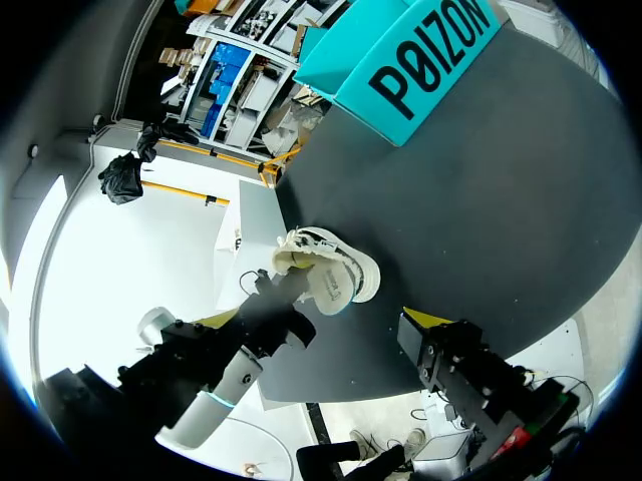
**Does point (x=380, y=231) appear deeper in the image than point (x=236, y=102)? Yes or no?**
No.

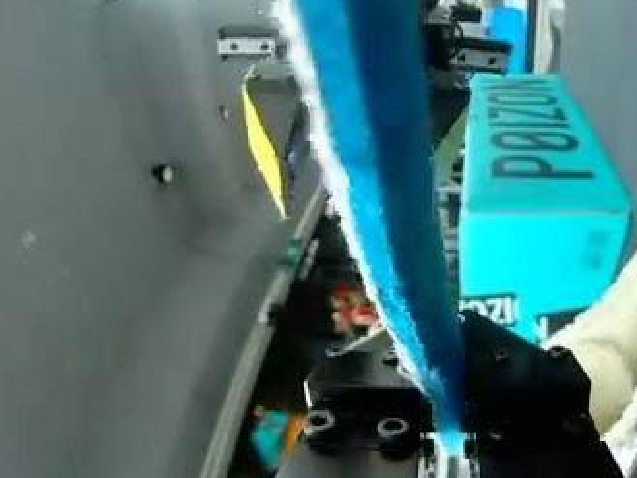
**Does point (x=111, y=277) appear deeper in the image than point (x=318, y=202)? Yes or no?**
No.

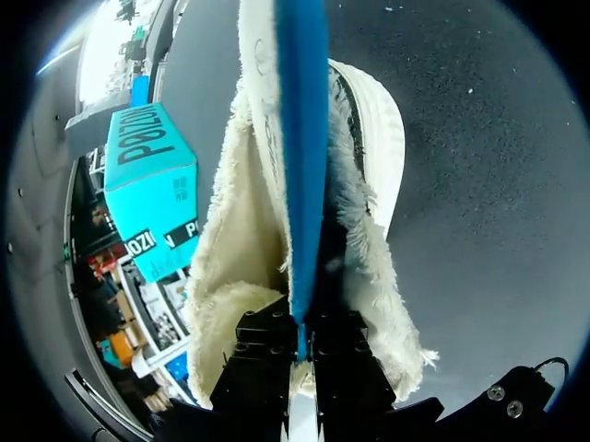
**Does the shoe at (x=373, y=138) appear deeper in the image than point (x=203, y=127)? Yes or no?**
No.

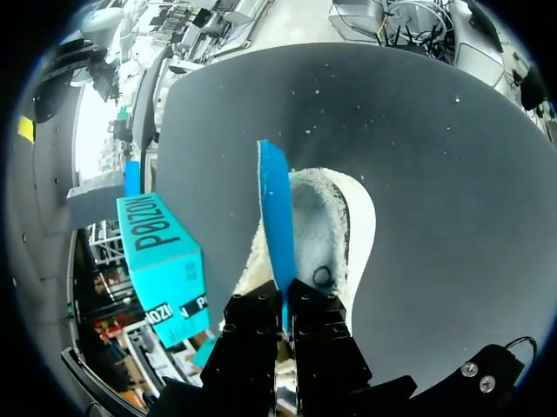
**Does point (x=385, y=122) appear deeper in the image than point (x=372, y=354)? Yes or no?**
No.

